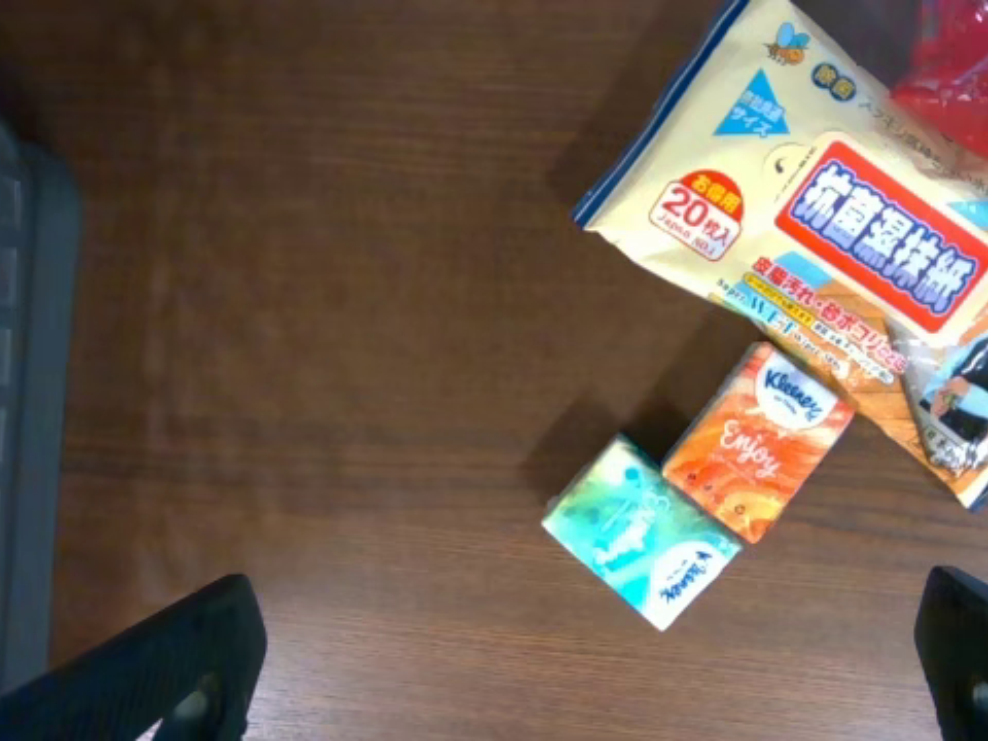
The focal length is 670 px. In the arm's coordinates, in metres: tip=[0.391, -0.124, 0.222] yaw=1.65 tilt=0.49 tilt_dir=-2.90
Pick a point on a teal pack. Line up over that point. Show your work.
Teal pack: pixel (622, 521)
Going straight down, the gripper lands at: (629, 463)
Offset right in the image ≈ -0.003 m
Offset up in the image ≈ -0.026 m
Image right, in the arm's axes = (cos(yaw), sin(yaw)) = (cos(1.65), sin(1.65)) = (-0.079, 0.997)
Image up, in the arm's axes = (-sin(yaw), cos(yaw)) = (-0.997, -0.079)
Move = offset right × image right + offset up × image up = -0.003 × (-0.079, 0.997) + (-0.026) × (-0.997, -0.079) = (0.026, -0.001) m
New position = tip + move = (0.391, -0.124) + (0.026, -0.001) = (0.417, -0.125) m
Distance to move = √(0.026² + (-0.001)²) = 0.026 m
Lined up before moving (within 0.02 m)? 0.026 ≥ 0.02, so no
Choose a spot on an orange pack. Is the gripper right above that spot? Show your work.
Orange pack: pixel (764, 433)
Going straight down, the gripper lands at: (629, 463)
Offset right in the image ≈ 0.058 m
Offset up in the image ≈ 0.014 m
Image right, in the arm's axes = (cos(yaw), sin(yaw)) = (cos(1.65), sin(1.65)) = (-0.079, 0.997)
Image up, in the arm's axes = (-sin(yaw), cos(yaw)) = (-0.997, -0.079)
Move = offset right × image right + offset up × image up = 0.058 × (-0.079, 0.997) + 0.014 × (-0.997, -0.079) = (-0.019, 0.057) m
New position = tip + move = (0.391, -0.124) + (-0.019, 0.057) = (0.372, -0.067) m
Distance to move = √((-0.019)² + 0.057²) = 0.060 m
Lined up (within 0.02 m)? 0.060 ≥ 0.02, so no
